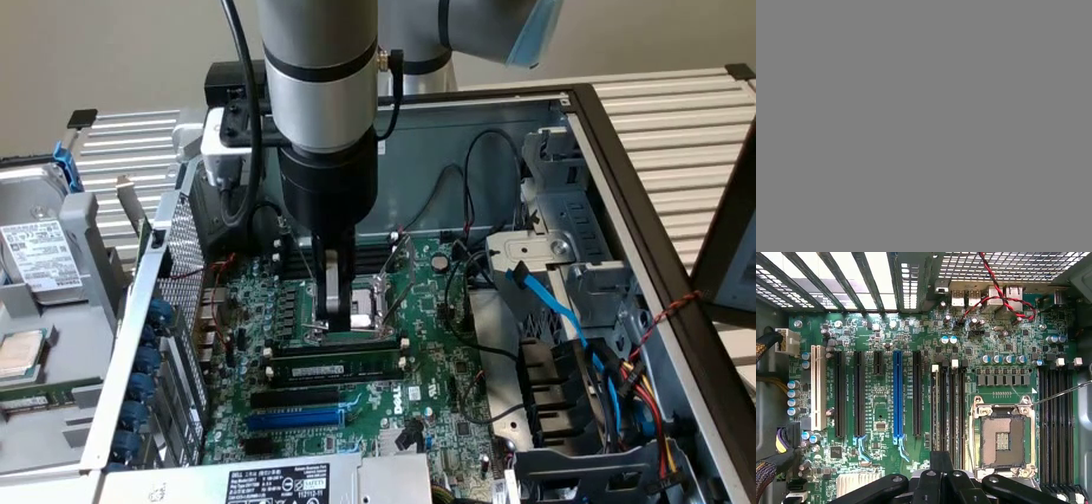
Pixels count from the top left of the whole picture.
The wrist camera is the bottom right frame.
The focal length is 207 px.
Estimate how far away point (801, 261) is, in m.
0.13
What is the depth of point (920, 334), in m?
0.23
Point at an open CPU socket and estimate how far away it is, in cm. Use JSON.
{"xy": [1001, 436], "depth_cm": 23.3}
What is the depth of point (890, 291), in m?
0.18
